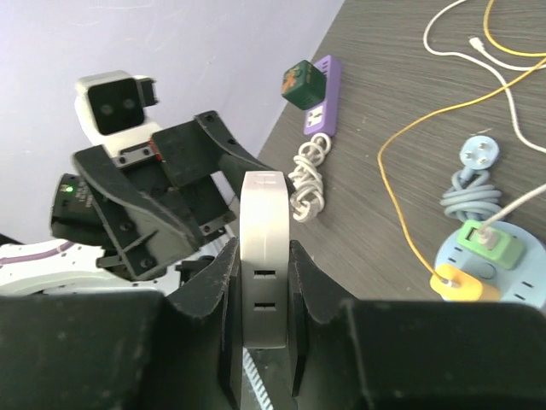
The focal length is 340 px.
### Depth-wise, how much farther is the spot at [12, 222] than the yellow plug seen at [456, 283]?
Around 15.7 inches, I think.

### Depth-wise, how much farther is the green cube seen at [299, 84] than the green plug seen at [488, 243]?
Around 11.1 inches, I think.

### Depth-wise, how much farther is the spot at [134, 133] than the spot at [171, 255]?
Around 2.8 inches, I think.

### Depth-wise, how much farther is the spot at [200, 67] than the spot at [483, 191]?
Around 14.5 inches, I think.

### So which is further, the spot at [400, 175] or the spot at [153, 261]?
That's the spot at [400, 175].

